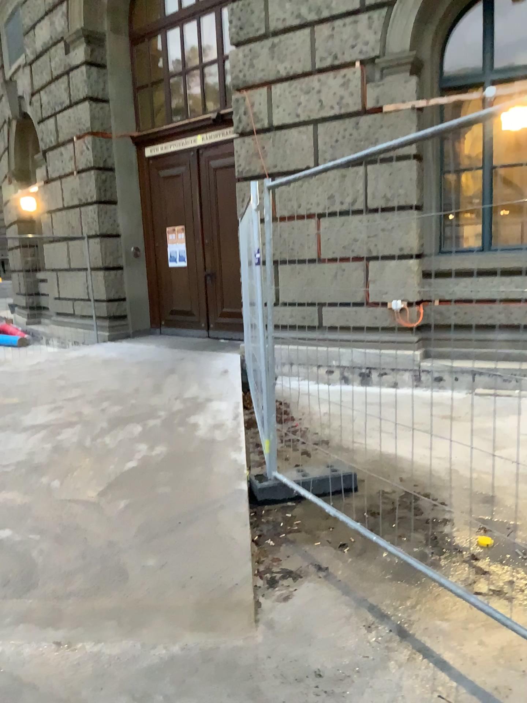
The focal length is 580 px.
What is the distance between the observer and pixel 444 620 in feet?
7.77

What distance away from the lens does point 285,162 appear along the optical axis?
3.27 metres

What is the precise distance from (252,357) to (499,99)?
7.15 ft

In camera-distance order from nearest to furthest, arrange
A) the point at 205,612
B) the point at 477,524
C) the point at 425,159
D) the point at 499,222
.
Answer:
the point at 499,222, the point at 425,159, the point at 205,612, the point at 477,524

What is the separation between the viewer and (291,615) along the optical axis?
244 cm

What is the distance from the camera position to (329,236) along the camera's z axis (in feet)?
9.62

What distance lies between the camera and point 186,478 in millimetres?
3816

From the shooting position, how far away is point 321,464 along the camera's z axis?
3.68 m

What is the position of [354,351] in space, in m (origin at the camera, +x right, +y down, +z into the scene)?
(0.45, 0.04, 2.86)

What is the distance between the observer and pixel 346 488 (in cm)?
322

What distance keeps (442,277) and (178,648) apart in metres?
1.76

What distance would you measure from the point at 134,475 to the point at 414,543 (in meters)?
1.91

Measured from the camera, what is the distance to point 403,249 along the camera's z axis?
2.46 m

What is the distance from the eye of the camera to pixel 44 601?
254 cm

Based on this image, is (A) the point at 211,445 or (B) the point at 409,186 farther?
(A) the point at 211,445

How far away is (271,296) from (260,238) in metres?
0.36

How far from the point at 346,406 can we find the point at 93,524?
5.04 ft

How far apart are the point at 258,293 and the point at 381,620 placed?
1.96 m

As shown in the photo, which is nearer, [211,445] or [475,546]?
[475,546]

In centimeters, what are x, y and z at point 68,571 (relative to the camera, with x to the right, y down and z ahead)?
(-92, 108, 277)

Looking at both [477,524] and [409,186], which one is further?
[477,524]

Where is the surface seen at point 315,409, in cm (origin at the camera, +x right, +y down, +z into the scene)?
(29, 36, 321)

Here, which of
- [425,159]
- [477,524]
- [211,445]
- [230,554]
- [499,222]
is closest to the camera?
[499,222]
